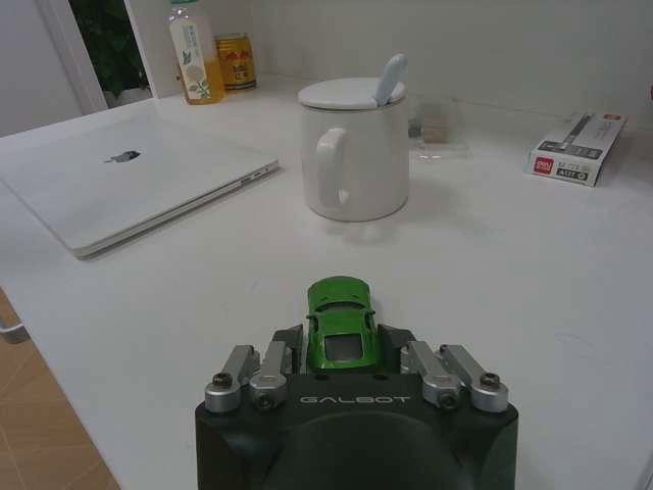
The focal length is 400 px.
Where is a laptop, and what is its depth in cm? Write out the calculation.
Position in the image: (134, 179)
Endpoints: (30, 210), (246, 147)
Span in pixels = √((246 - 30)² + (210 - 147)²) = 225 px
Physical span ≈ 22.1 cm
Depth = focal length × physical span / span in pixels = 400 × 22.1 / 225 = 39.3 cm
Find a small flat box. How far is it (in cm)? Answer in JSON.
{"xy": [579, 148], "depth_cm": 36.3}
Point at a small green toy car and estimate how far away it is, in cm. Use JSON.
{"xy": [339, 320], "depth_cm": 20.8}
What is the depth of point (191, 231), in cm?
33.9
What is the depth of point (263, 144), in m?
0.495
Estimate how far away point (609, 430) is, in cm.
17.7
